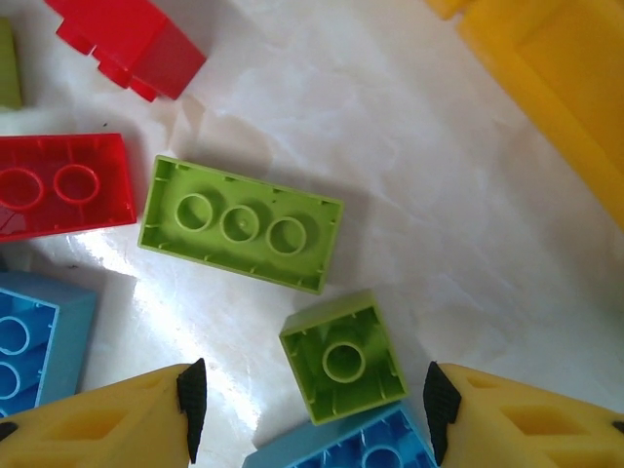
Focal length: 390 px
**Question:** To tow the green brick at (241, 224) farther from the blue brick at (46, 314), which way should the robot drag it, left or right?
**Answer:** right

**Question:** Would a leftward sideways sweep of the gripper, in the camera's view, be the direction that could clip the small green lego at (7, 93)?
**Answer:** yes

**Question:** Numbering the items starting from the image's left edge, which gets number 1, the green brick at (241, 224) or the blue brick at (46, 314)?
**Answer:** the blue brick

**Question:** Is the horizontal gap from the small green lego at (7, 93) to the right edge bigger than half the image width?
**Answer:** yes

